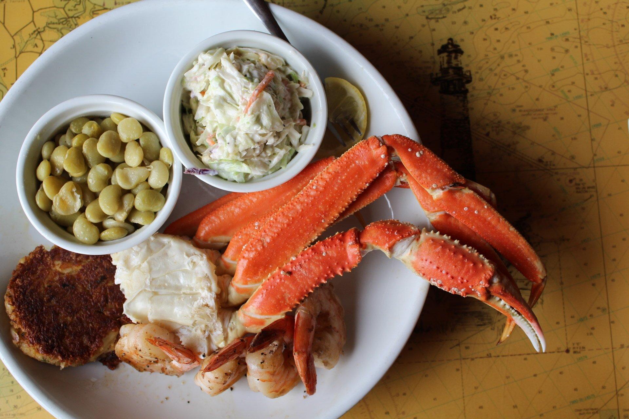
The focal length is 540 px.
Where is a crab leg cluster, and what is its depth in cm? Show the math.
Location: (337, 198)
Opposite edges: (176, 233), (523, 238)
Size in pixels = sqrt((523 - 176)^2 + (238 - 233)^2) = 347 px
True size: about 19.1 cm
Distance = focal length * true size / size in pixels = 540 * 19.1 / 347 = 29.7 cm
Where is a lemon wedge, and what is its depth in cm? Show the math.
Location: (343, 117)
Opposite edges: (339, 155), (346, 80)
Size in pixels = sqrt((346 - 339)^2 + (155 - 80)^2) = 75 px
True size: about 4.6 cm
Distance = focal length * true size / size in pixels = 540 * 4.6 / 75 = 33.1 cm
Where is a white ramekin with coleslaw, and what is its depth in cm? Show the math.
Location: (244, 111)
Opposite edges: (214, 48), (272, 171)
Size in pixels = sqrt((272 - 214)^2 + (171 - 48)^2) = 136 px
True size: about 7.3 cm
Distance = focal length * true size / size in pixels = 540 * 7.3 / 136 = 29.0 cm
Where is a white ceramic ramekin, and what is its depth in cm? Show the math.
Location: (49, 131)
Opposite edges: (80, 252), (92, 95)
Size in pixels = sqrt((92 - 80)^2 + (252 - 95)^2) = 157 px
True size: about 8.6 cm
Distance = focal length * true size / size in pixels = 540 * 8.6 / 157 = 29.6 cm
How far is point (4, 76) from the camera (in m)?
0.36
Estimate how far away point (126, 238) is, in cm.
29.4
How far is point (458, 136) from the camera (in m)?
0.36
